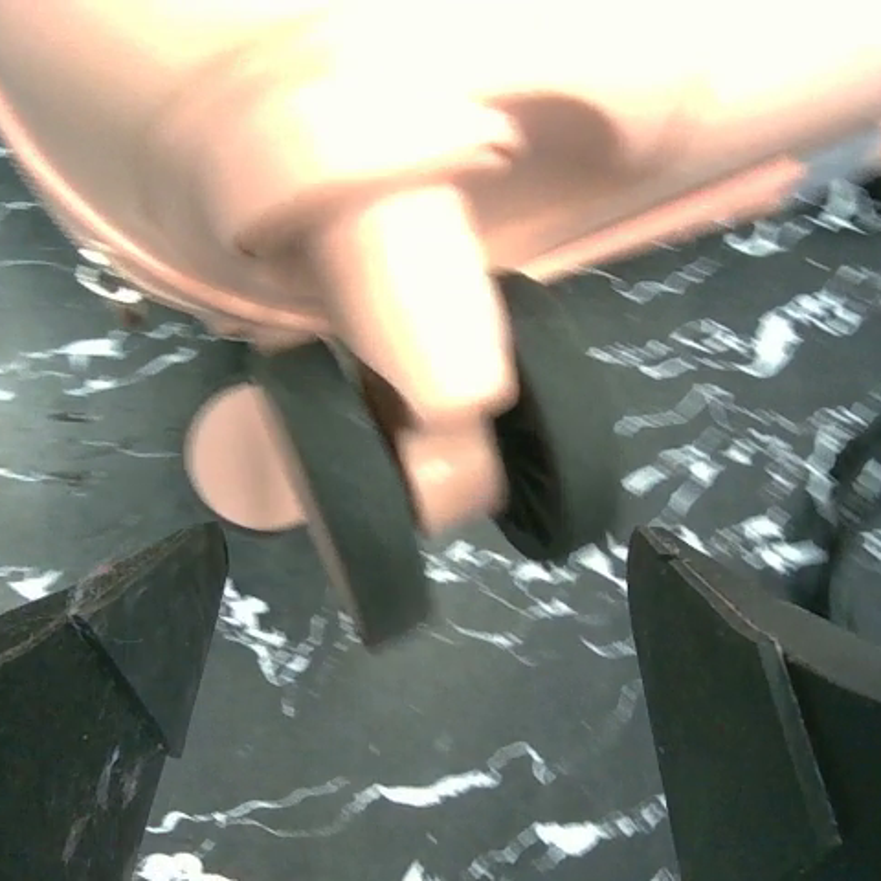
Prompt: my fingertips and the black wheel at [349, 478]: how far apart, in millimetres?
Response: 30

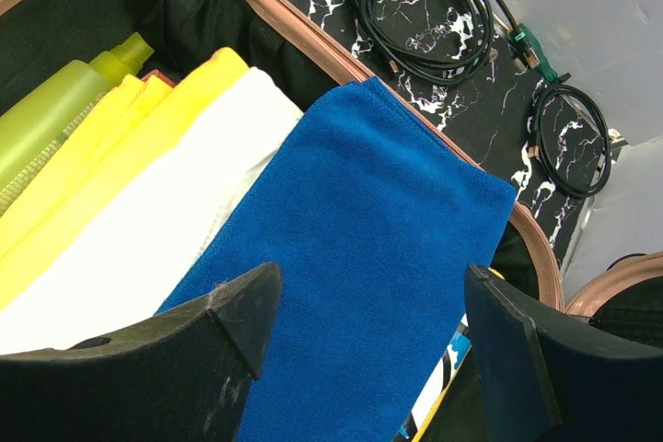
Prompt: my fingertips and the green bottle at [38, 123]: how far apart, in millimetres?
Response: 217

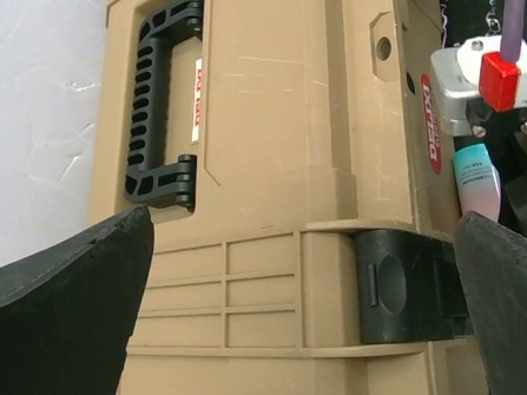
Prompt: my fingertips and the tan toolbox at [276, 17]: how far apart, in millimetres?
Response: 166

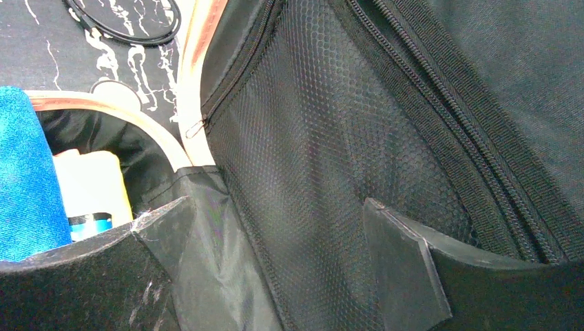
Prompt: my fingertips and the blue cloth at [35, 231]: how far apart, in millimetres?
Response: 159

